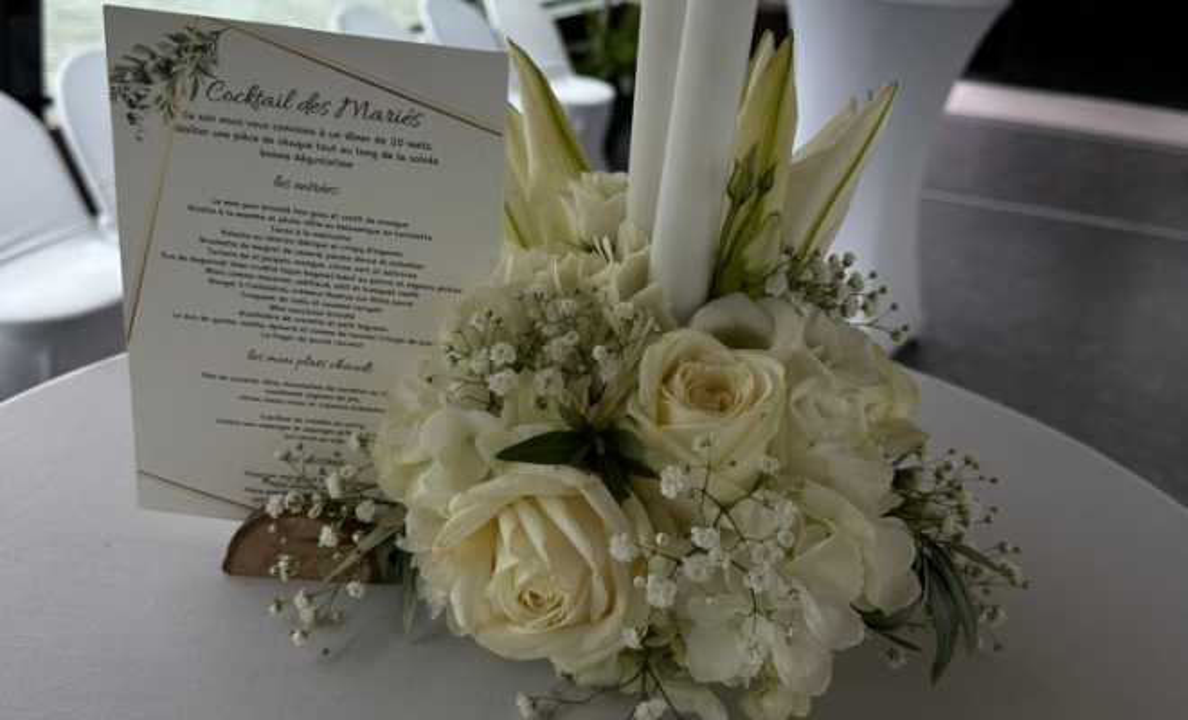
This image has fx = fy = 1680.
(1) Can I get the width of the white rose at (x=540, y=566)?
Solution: 81 millimeters
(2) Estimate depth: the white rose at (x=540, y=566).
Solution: 617 millimeters
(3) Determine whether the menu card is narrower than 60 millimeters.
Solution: No
